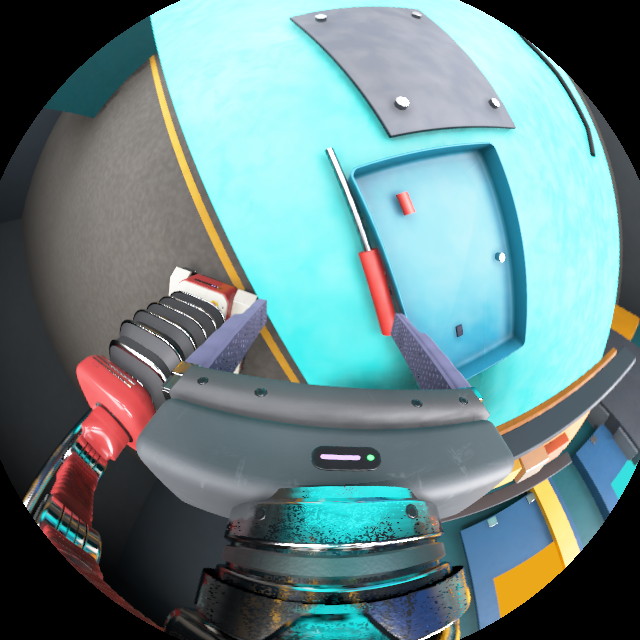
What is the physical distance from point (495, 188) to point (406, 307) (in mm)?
213

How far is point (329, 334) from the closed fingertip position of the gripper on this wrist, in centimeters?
5.9

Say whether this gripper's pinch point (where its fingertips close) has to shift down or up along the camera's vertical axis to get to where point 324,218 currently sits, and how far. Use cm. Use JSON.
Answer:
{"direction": "up", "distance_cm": 10.7}

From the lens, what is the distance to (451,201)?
0.188 metres

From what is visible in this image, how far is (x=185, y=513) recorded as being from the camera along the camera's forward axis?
1838 mm

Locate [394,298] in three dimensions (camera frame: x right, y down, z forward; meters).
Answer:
(0.087, -0.025, 0.233)

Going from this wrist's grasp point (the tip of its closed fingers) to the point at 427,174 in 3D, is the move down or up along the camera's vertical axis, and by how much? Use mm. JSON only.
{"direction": "up", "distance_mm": 164}

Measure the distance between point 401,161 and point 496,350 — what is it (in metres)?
0.305

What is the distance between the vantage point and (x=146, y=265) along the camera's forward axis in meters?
1.021

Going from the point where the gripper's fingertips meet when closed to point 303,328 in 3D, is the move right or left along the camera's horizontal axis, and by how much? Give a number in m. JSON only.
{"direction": "left", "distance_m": 0.031}

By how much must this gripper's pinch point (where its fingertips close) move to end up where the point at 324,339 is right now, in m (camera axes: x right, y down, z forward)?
(-0.005, 0.028, 0.058)

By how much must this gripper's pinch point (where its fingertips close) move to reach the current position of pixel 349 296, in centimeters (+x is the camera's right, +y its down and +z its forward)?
(2.4, -2.5, 3.5)

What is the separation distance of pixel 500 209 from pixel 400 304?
206 millimetres

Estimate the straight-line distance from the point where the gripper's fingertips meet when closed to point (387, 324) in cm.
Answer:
7.1

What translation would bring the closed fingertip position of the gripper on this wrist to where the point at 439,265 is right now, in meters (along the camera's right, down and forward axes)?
(0.133, -0.063, 0.012)

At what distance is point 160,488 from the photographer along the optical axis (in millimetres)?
2385

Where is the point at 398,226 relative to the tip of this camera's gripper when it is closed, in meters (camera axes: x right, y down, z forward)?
(0.076, -0.101, -0.002)

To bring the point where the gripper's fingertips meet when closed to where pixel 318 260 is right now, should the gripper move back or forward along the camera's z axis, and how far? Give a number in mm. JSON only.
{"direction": "forward", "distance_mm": 21}

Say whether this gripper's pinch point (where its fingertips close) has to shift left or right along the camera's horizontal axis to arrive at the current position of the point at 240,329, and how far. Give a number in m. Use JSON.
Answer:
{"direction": "left", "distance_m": 0.066}

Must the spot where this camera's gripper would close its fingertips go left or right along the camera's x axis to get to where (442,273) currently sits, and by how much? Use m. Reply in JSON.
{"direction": "right", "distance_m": 0.139}
